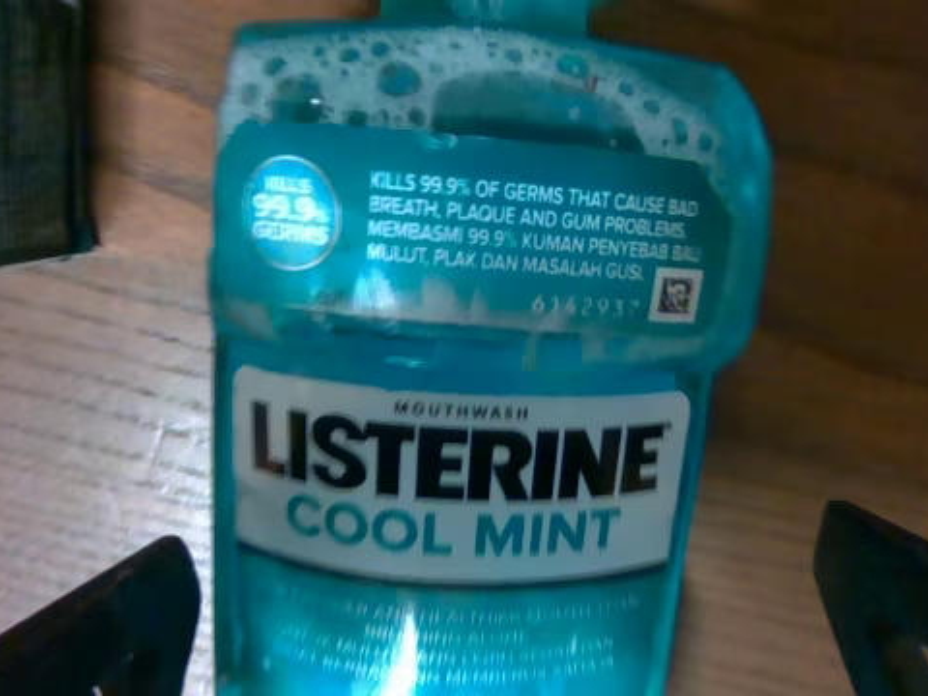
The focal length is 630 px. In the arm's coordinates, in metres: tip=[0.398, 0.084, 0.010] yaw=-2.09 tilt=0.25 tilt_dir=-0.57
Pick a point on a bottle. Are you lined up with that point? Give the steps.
Bottle: pixel (495, 174)
Spot straight below the gripper: (481, 575)
Gap right in the image ≈ 0.002 m
Gap up in the image ≈ 0.057 m
Image right, in the arm's axes = (cos(yaw), sin(yaw)) = (cos(-2.09), sin(-2.09)) = (-0.496, -0.868)
Image up, in the arm's axes = (-sin(yaw), cos(yaw)) = (0.868, -0.496)
Move = gap right × image right + gap up × image up = 0.002 × (-0.496, -0.868) + 0.057 × (0.868, -0.496) = (0.048, -0.030) m
New position = tip + move = (0.398, 0.084) + (0.048, -0.030) = (0.446, 0.054) m
Length of the move = √(0.048² + (-0.030)²) = 0.057 m
Lined up (within 0.02 m)? 0.057 ≥ 0.02, so no
